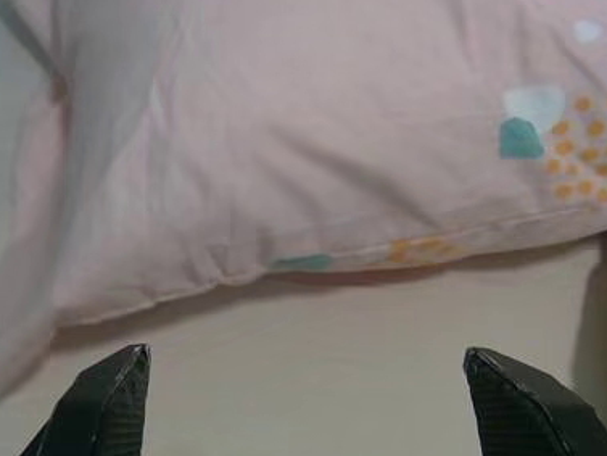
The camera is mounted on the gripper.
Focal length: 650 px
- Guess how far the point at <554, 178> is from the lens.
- Its depth is about 13.1 inches.
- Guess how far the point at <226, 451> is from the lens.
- Its depth is about 13.1 inches.
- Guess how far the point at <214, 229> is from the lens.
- Its depth is about 11.5 inches.
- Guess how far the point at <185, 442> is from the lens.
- Its depth is about 13.1 inches.
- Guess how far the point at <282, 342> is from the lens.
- Its depth is about 14.3 inches.
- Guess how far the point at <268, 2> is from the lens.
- Its depth is about 12.6 inches.
